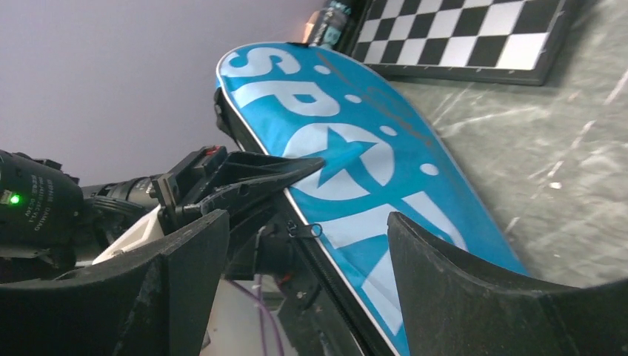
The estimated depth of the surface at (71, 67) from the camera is 53 cm.
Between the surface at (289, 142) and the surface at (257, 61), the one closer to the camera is the surface at (289, 142).
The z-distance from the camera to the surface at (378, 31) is 49 cm.
